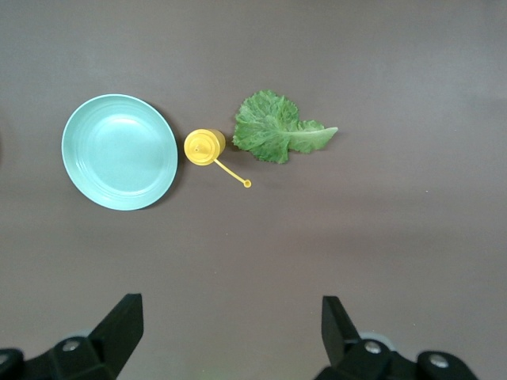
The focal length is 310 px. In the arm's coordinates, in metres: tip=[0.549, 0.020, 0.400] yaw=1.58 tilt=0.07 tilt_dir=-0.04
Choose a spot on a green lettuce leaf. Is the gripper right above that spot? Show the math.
Green lettuce leaf: at (270, 128)
Where the gripper would land: (247, 187)
Gap right in the image ≈ 0.040 m
Gap up in the image ≈ 0.096 m
Image right, in the arm's axes = (cos(yaw), sin(yaw)) = (cos(1.58), sin(1.58)) = (-0.009, 1.000)
Image up, in the arm's axes = (-sin(yaw), cos(yaw)) = (-1.000, -0.009)
Move = gap right × image right + gap up × image up = 0.040 × (-0.009, 1.000) + 0.096 × (-1.000, -0.009) = (-0.096, 0.039) m
Target = tip + move = (0.549, 0.020) + (-0.096, 0.039) = (0.453, 0.059) m
Distance to move = √((-0.096)² + 0.039²) = 0.104 m
Lined up (within 0.02 m)? 0.104 ≥ 0.02, so no
